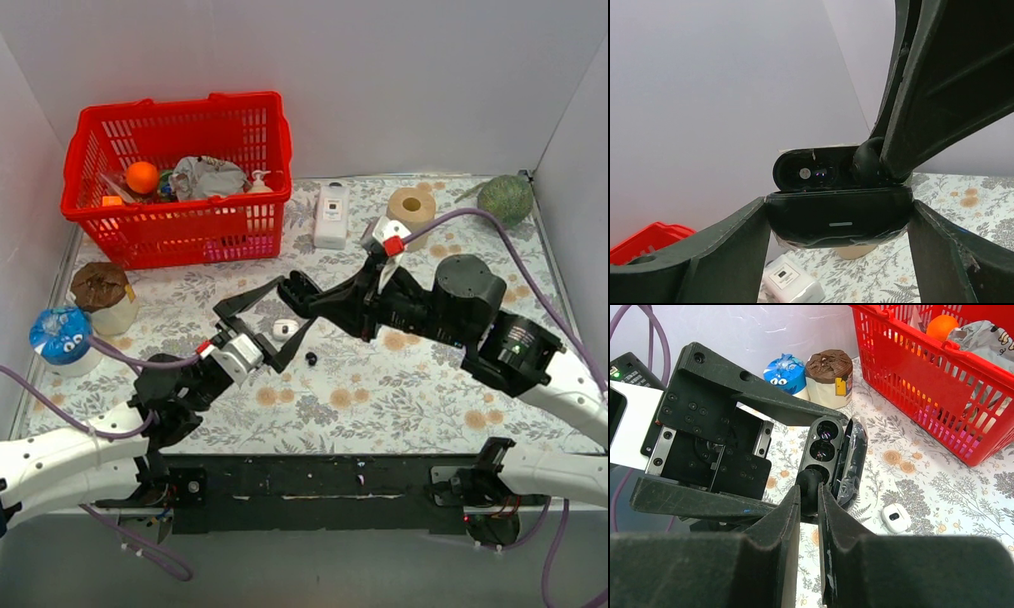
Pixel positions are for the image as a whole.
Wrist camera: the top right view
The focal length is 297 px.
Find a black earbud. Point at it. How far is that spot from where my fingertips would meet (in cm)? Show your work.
Where the fingertips would meet: at (840, 205), depth: about 14.9 cm
Black earbud: at (866, 158), depth: about 13.7 cm
Forward = object depth - fingertip depth = 13.7 - 14.9 = -1.2 cm
Right of the fingertips: about 1.2 cm
Down from the fingertips: about -2.3 cm
Distance = sqrt(forward^2 + right^2 + down^2) = sqrt((-1.2)^2 + 1.2^2 + (-2.3)^2) = 2.9 cm
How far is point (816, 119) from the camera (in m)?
0.86
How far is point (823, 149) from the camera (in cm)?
15.1
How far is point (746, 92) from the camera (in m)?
0.73
